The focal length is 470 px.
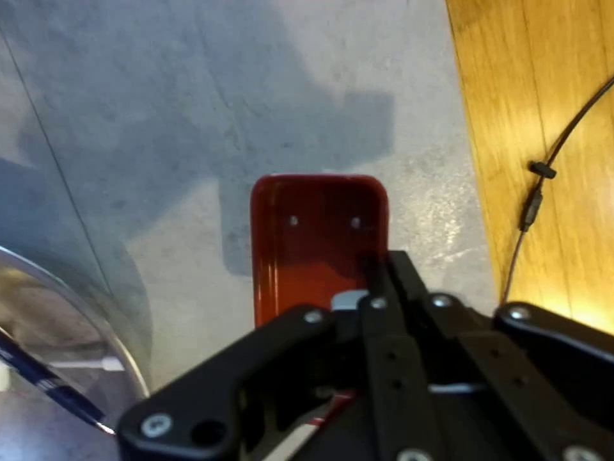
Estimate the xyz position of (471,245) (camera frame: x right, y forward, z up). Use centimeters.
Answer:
(9.1, 26.2, -0.8)

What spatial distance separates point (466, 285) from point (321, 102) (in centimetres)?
13.1

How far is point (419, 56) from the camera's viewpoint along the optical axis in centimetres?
23.9

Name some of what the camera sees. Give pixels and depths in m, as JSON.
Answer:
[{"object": "pen", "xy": [12, 356], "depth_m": 0.260}]

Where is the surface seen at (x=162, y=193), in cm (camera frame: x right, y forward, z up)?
(-8.2, 26.5, 2.1)

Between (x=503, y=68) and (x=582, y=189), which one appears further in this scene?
(x=582, y=189)

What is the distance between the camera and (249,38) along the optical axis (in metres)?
0.24

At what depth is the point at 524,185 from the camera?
1.03 m

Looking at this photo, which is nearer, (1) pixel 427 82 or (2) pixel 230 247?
(1) pixel 427 82

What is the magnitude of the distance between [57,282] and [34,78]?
11.6 cm

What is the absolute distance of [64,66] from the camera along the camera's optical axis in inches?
9.77

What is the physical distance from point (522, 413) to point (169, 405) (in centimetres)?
6.4

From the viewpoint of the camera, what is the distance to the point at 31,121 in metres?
0.26

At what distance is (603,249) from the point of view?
42.09 inches

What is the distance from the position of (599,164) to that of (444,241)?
0.94 metres

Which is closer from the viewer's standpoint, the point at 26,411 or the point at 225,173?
the point at 225,173

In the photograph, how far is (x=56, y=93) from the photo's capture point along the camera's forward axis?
0.25 metres

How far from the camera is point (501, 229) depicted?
105.7 cm
